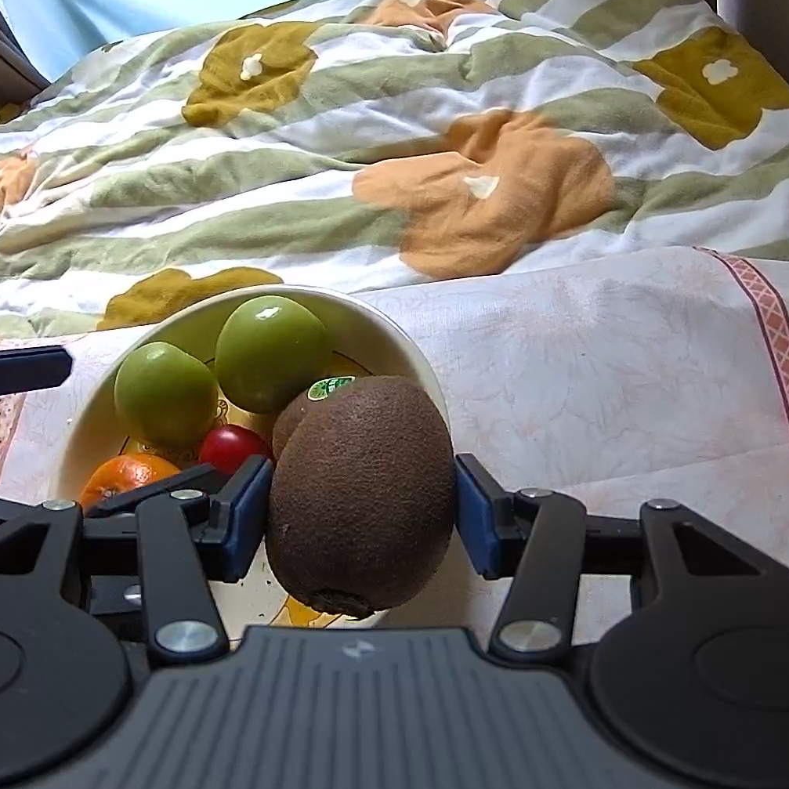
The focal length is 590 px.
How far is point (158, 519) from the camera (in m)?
0.087
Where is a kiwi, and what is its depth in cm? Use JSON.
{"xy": [363, 492], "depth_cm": 11.5}
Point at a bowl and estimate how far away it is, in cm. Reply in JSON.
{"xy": [367, 344], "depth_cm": 27.3}
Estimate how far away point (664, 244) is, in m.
0.494
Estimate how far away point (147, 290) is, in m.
0.683
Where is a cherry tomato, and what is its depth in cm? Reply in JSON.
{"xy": [228, 443], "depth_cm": 25.2}
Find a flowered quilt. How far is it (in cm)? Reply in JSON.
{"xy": [545, 103], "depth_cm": 63.7}
